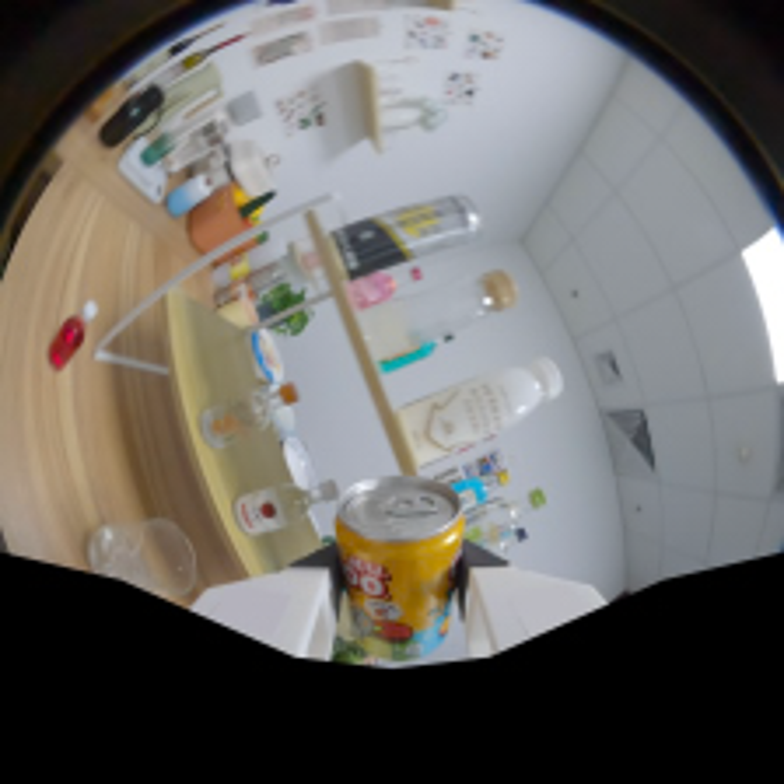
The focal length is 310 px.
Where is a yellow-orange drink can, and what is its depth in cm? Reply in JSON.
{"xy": [397, 540], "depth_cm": 8.5}
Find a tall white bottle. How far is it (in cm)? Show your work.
Position in the image: (439, 425)
Opposite edges: (471, 378), (494, 433)
Apparent size = sqrt((494 - 471)^2 + (433 - 378)^2) = 60 px
Real size ≈ 4.8 cm
Distance = focal length * real size / apparent size = 310 * 4.8 / 60 = 24.8 cm
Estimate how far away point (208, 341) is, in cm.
30.2
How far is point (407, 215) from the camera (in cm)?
24.3
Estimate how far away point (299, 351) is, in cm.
208.0
